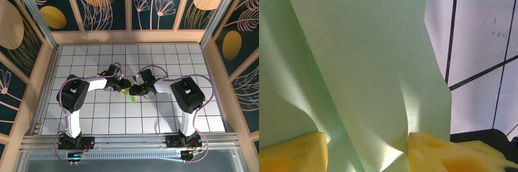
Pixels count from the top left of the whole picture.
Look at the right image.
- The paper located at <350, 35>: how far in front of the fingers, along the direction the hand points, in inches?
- 0.4 in.
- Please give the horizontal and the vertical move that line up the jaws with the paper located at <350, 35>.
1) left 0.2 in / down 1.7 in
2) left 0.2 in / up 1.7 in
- 2
